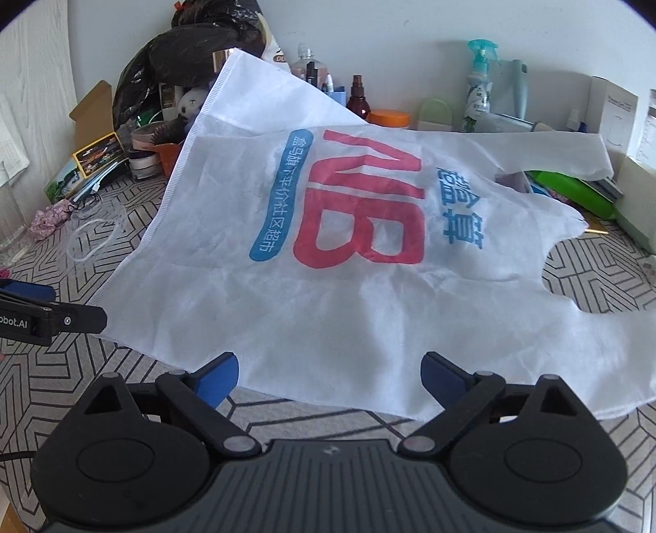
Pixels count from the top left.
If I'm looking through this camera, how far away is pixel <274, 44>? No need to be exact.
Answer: ~31 centimetres.
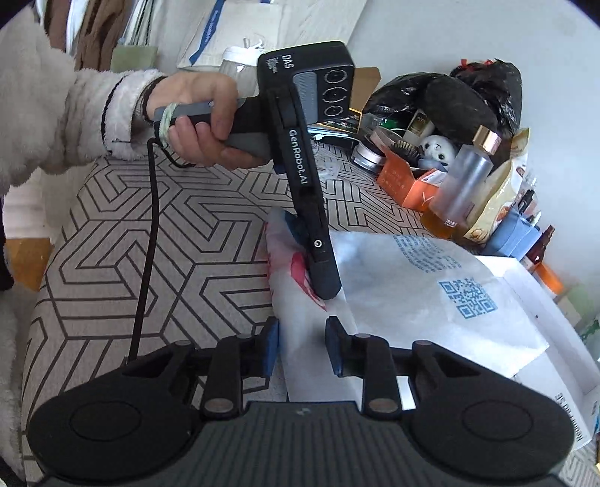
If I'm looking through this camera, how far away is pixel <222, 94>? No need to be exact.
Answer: ~18 centimetres.
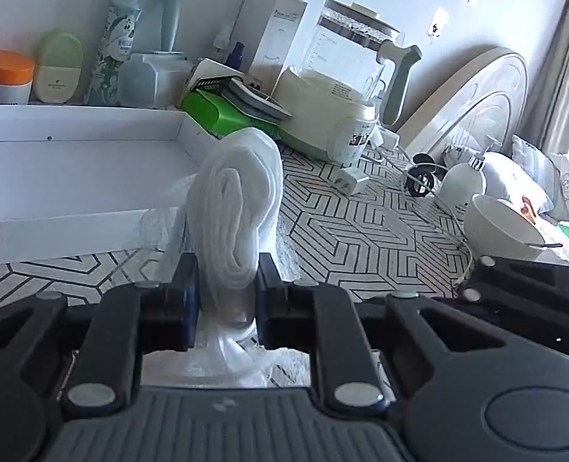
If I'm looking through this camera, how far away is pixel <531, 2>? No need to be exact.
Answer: ~168 centimetres.
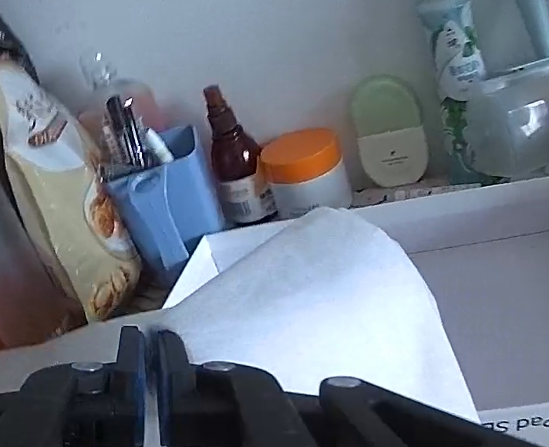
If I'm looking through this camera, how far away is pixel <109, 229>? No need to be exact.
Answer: ~40 centimetres.
